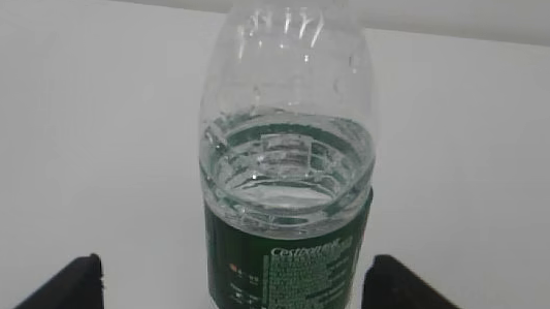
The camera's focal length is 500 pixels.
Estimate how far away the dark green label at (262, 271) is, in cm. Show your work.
Real size ≈ 5.6 cm
Endpoints: (209, 275), (355, 265)
Size in pixels = √((355 − 209)² + (275 − 265)²) = 146 px
Distance from the camera = focal length × real size / size in pixels = 500 × 5.6 / 146 = 19.2 cm
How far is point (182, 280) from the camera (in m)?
0.251
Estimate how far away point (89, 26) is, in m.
0.481
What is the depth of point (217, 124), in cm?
16.0
